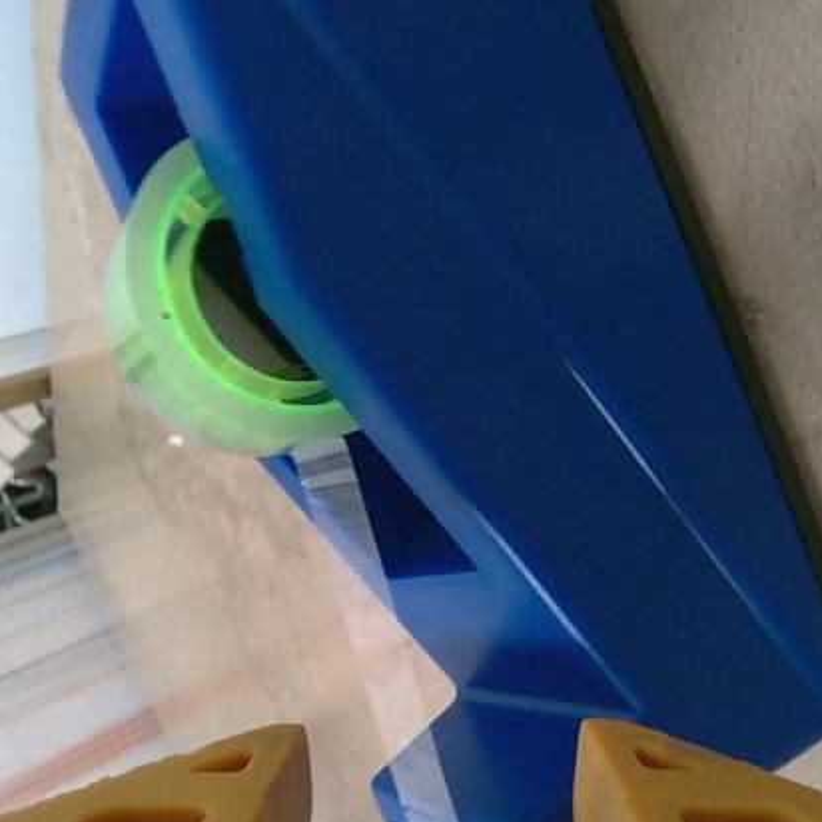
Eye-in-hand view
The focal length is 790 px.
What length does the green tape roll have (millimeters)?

35 mm.

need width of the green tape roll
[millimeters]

20 mm.

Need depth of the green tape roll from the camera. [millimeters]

96 mm.

